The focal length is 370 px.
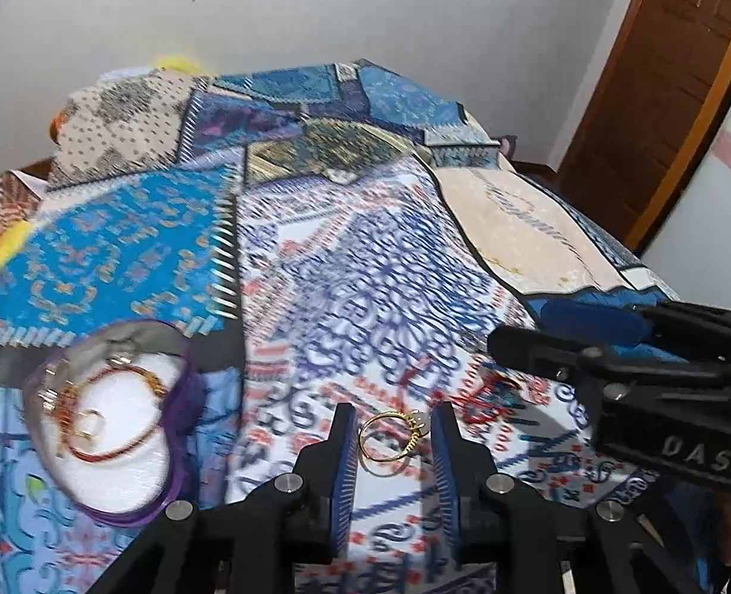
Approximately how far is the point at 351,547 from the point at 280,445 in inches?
1.78

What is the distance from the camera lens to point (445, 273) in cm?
20.5

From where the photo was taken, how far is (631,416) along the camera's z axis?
0.227 feet

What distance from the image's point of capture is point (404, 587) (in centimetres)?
8.5

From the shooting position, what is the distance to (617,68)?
134.3cm

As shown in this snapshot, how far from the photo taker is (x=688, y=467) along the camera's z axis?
55 mm

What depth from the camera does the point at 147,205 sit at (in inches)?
11.01

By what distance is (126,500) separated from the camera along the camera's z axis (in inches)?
3.98

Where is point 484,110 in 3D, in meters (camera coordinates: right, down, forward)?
(0.580, -0.962, 1.619)

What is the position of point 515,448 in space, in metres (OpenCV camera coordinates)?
(0.061, 0.061, 0.130)

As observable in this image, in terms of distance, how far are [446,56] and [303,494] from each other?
5.648 feet

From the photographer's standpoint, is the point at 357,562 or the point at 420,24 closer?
the point at 357,562

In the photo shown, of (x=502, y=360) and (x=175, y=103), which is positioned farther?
(x=175, y=103)

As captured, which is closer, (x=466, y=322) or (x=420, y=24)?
(x=466, y=322)

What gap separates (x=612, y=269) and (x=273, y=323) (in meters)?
0.296

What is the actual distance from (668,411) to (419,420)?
0.096 meters

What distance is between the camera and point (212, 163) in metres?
0.380
